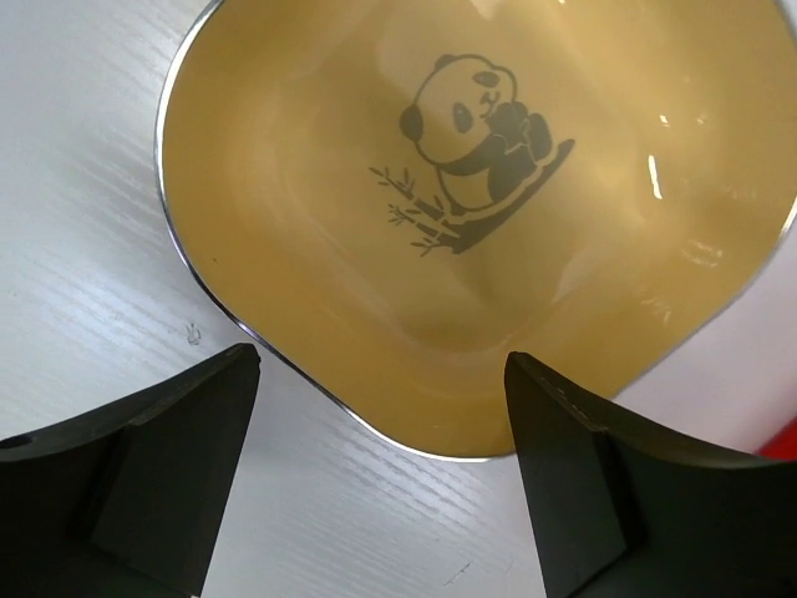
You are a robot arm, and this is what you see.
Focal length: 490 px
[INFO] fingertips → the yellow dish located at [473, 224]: 5.1 cm
